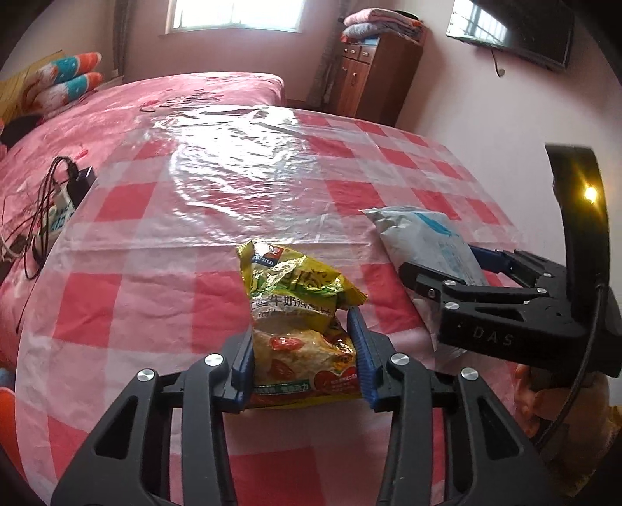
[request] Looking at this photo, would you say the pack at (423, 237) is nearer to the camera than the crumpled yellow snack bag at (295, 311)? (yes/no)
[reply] no
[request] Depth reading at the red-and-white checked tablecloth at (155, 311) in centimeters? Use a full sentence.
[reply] Relative to the camera, the red-and-white checked tablecloth at (155, 311) sits at a depth of 12.1 centimeters.
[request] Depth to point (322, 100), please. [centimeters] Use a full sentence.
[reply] Relative to the camera, point (322, 100) sits at a depth of 212.4 centimeters.
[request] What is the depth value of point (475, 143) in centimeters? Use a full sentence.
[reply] From where the picture was taken, point (475, 143) is about 76.7 centimeters away.
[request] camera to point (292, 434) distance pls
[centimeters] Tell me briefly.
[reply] The picture puts point (292, 434) at a depth of 9.4 centimeters.
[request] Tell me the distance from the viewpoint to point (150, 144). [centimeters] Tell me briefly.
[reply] Point (150, 144) appears at a camera distance of 24.4 centimeters.
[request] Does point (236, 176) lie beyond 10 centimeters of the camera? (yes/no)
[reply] yes
